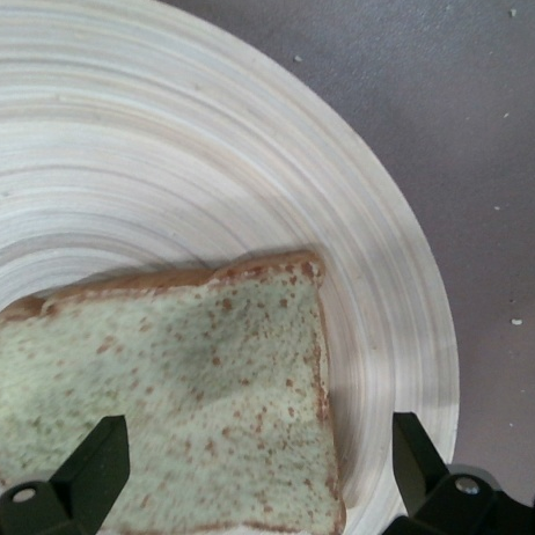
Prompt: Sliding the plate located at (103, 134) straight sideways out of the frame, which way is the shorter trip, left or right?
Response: left

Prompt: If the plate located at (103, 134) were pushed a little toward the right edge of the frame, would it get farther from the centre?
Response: no

